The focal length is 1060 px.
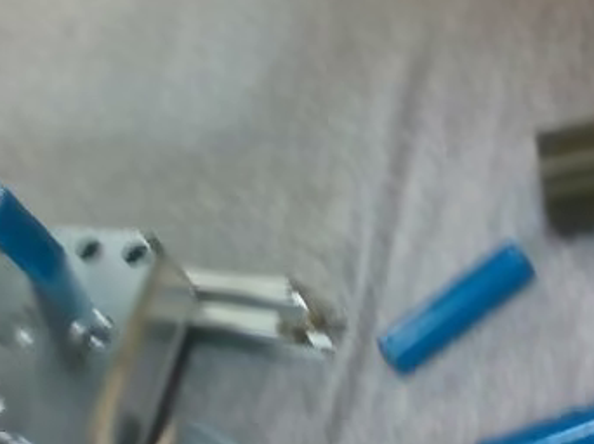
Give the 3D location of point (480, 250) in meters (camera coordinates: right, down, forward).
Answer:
(0.074, 0.012, 0.431)

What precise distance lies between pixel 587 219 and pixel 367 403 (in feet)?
0.356

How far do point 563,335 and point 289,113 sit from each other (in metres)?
0.175

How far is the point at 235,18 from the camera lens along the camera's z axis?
553 mm

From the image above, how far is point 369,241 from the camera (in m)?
0.451

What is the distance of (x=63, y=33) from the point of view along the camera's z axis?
0.593 meters

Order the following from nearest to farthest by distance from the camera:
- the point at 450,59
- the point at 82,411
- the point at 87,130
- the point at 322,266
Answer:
the point at 82,411, the point at 322,266, the point at 450,59, the point at 87,130

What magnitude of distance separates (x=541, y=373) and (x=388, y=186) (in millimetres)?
112

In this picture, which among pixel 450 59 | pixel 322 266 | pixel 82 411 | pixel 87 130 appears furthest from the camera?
pixel 87 130

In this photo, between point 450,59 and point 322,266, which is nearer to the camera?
point 322,266

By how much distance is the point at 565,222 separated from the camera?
0.412m

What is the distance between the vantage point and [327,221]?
18.27 inches

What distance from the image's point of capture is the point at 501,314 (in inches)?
16.23

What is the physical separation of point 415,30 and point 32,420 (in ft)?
0.836

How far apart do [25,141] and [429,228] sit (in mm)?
230

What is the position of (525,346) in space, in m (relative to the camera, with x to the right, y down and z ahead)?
(0.086, 0.047, 0.402)

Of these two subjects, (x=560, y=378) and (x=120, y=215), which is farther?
(x=120, y=215)

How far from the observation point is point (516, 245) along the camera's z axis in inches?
16.18

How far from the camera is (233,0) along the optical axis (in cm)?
56.1

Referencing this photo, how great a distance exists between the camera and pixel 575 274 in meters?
0.412

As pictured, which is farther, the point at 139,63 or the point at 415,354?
the point at 139,63

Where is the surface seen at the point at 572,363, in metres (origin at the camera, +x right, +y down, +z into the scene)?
(0.101, 0.052, 0.393)

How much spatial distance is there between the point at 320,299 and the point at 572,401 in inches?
4.29
